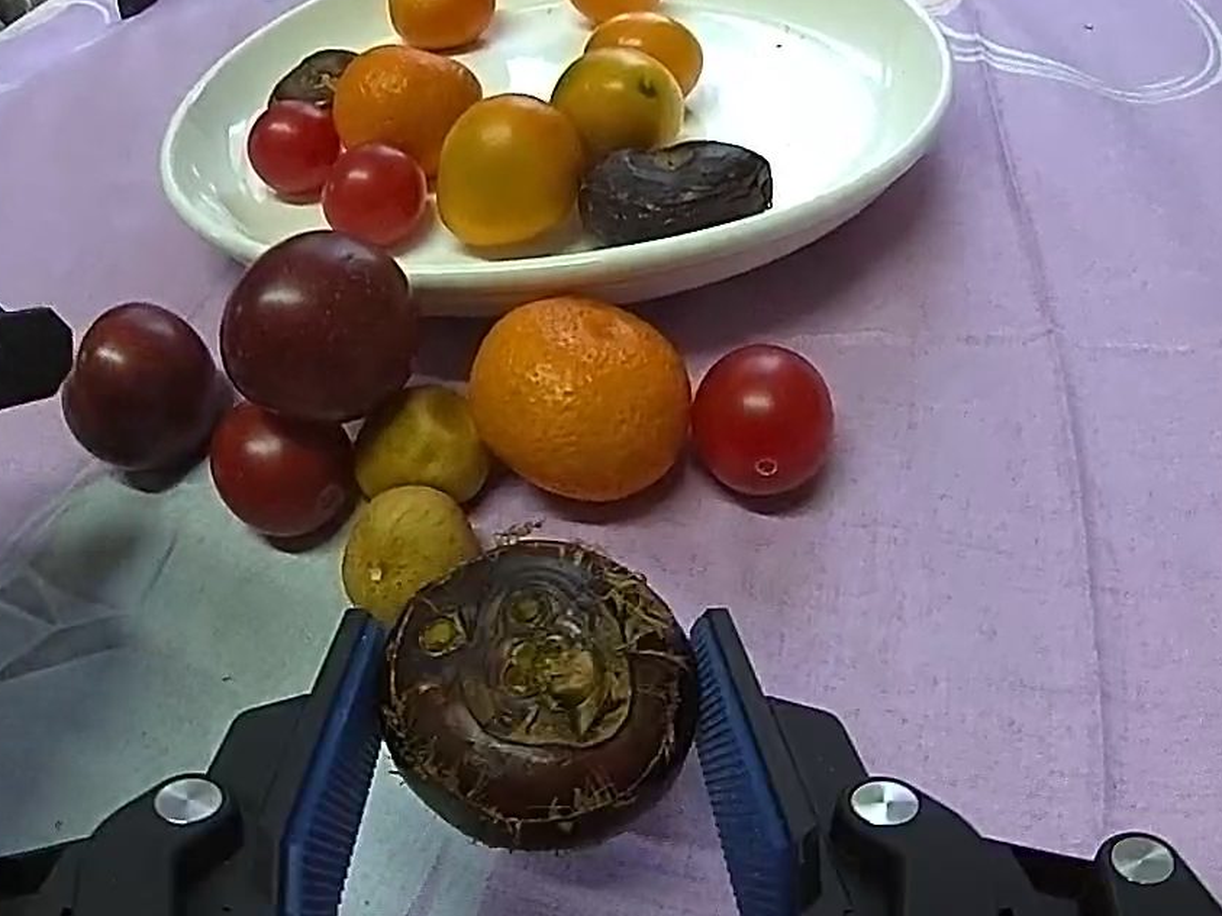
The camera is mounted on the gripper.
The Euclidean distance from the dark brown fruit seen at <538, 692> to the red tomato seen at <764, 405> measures 83 mm.
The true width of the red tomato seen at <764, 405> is 27 mm.
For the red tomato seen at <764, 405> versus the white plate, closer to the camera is the red tomato.
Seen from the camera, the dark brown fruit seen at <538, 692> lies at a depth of 102 mm.
